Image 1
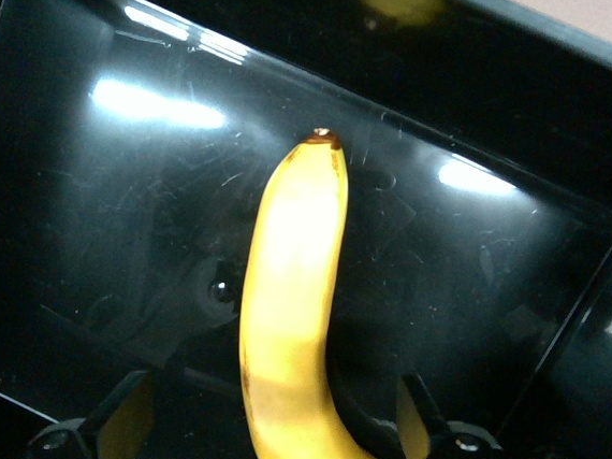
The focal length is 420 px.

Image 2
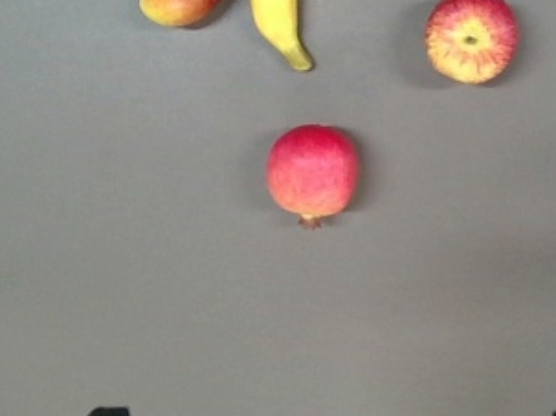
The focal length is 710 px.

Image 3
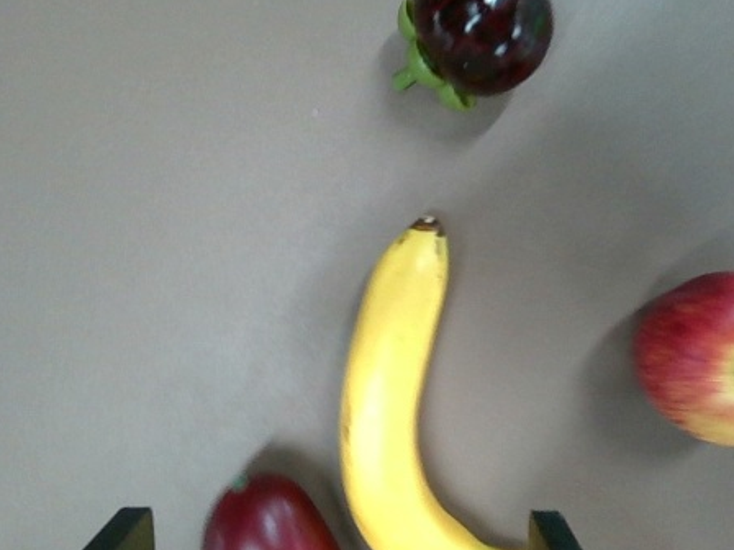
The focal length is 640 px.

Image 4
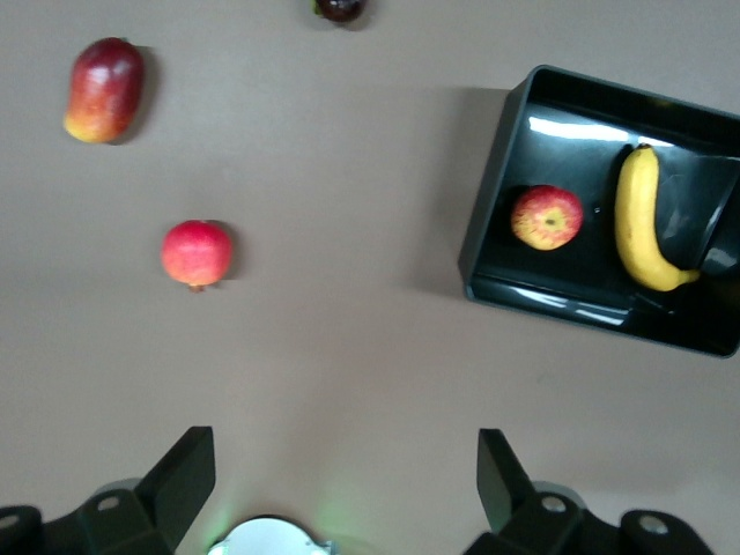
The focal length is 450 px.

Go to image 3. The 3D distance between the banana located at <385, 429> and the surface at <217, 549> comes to 97 mm.
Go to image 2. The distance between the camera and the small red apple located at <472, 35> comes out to 530 mm.
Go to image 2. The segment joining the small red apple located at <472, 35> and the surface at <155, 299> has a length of 383 mm.
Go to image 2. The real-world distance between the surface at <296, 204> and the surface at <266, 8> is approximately 163 mm.
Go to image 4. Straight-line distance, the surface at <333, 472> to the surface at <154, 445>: 270 mm.
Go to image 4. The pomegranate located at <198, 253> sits 510 mm from the camera.
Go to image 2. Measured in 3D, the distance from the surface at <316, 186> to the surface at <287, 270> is 121 mm.
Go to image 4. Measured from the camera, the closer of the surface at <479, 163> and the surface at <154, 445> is the surface at <479, 163>.
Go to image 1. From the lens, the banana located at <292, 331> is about 160 mm away.
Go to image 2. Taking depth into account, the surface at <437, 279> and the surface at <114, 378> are 329 mm apart.
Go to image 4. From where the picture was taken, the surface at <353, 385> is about 629 mm away.
